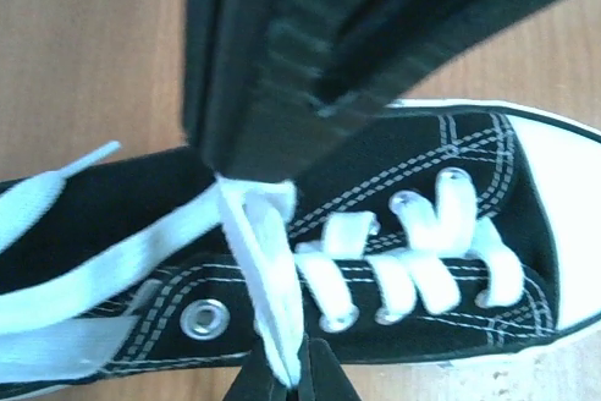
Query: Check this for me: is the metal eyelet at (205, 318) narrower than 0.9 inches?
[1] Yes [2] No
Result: [1]
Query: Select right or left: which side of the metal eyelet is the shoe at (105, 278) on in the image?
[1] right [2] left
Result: [2]
